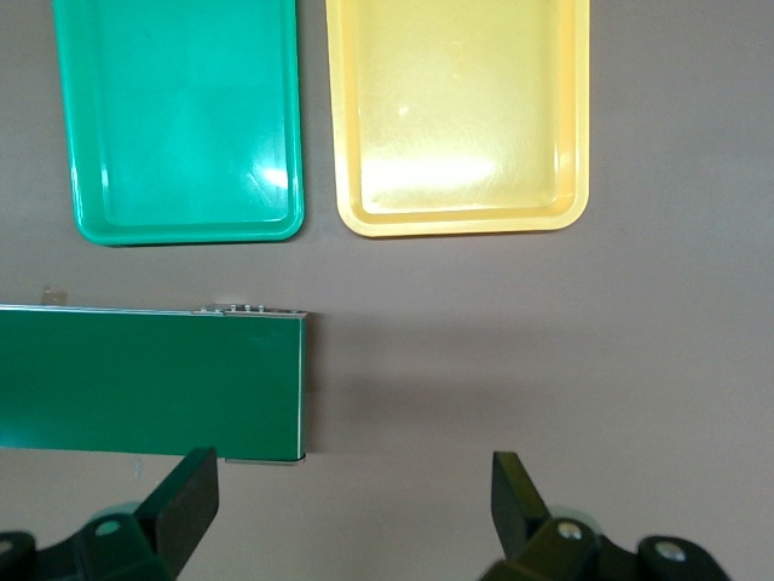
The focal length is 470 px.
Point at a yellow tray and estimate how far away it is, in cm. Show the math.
Position in the image: (461, 96)
Edge pixels: (333, 118), (587, 118)
Size in the image = 587 - 333 = 254 px
True size ≈ 26.7 cm
Depth = focal length · true size / size in the image = 470 · 26.7 / 254 = 49.4 cm
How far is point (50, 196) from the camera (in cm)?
52.8
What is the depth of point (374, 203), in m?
0.52
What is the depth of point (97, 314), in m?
0.47
